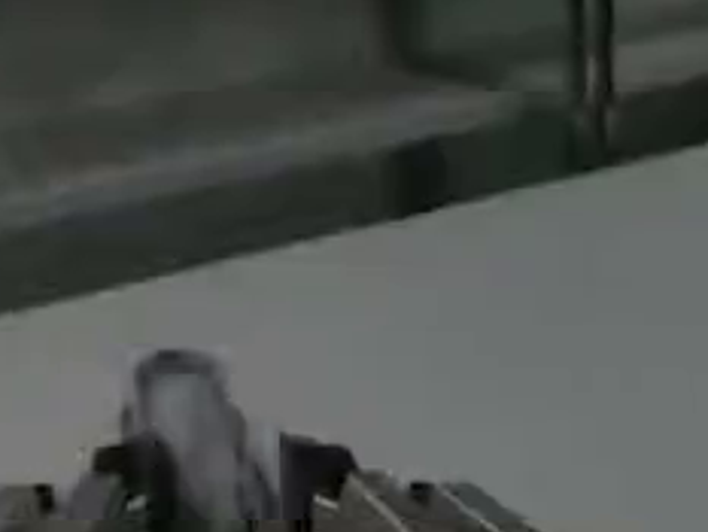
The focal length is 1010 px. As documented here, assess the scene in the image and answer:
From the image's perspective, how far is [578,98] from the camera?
1356 millimetres

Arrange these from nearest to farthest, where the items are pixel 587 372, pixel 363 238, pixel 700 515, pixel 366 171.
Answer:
pixel 700 515 < pixel 587 372 < pixel 363 238 < pixel 366 171

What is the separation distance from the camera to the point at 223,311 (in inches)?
24.38

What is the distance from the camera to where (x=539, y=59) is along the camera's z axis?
142.1cm

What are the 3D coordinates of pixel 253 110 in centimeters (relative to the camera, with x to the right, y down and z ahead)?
(-14.8, -22.4, 144.5)

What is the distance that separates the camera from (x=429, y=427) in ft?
1.572

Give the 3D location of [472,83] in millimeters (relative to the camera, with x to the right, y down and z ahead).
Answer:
(166, -268, 1516)

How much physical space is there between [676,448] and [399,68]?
4.155 feet

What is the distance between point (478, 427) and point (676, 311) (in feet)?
0.539

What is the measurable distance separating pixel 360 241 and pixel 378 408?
243 millimetres

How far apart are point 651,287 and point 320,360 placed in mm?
202

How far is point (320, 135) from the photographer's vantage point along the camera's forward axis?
130.5cm

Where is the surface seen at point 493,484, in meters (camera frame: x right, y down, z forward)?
(0.054, 0.089, 0.433)

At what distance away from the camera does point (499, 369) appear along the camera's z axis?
0.532 metres

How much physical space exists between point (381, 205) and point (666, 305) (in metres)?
1.171

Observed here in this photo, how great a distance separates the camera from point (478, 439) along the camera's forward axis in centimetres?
46.9

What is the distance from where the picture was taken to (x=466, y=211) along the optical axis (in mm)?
777

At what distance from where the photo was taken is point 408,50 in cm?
168.5

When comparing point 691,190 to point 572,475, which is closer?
point 572,475

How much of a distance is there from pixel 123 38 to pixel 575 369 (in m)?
1.160

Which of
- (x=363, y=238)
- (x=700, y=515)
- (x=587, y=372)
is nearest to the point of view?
(x=700, y=515)

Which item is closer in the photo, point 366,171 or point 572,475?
point 572,475
